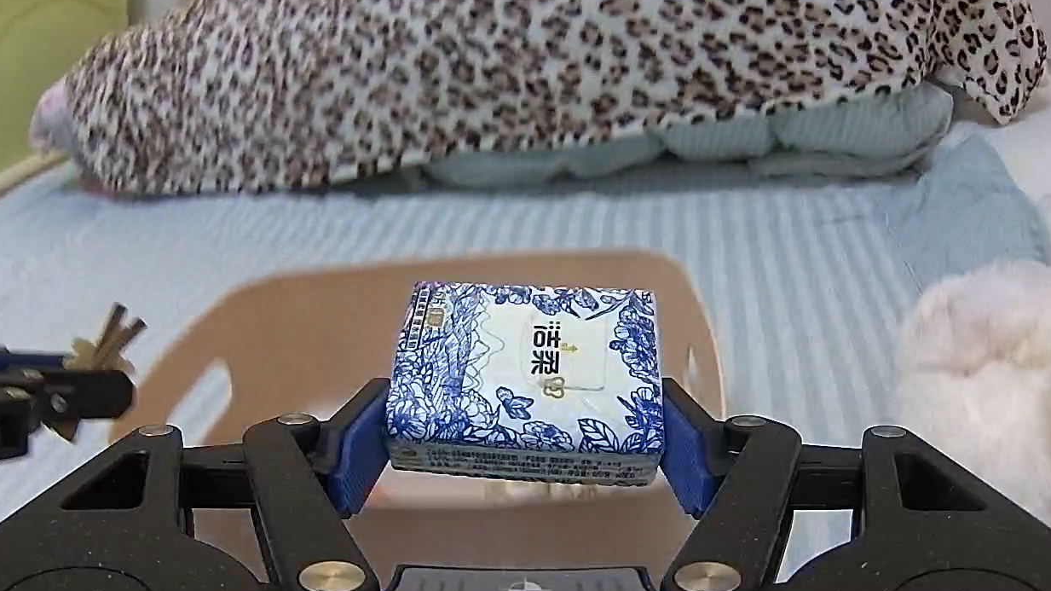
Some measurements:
Operator: Look at the blue-and-white tissue pack at [529, 384]. Is the white plush toy at [1018, 372] farther from the camera than that, or closer?
Robot: Farther.
Operator: In this gripper camera view, is the blue-and-white tissue pack at [529, 384] too wide to fit between fingers that open to 76 mm?
Robot: No.
Operator: Which horizontal direction does the blue-and-white tissue pack at [529, 384] take toward the beige bin at [297, 341] in this image, right or left?
Robot: Left.
Operator: Find the beige bin at [297, 341] in the image. Is the white plush toy at [1018, 372] to the right or left of it?
Robot: Right.
Operator: Looking at the beige bin at [297, 341], would the white plush toy at [1018, 372] have to come closer to the camera or go farther from it to end up there?
Robot: Farther.
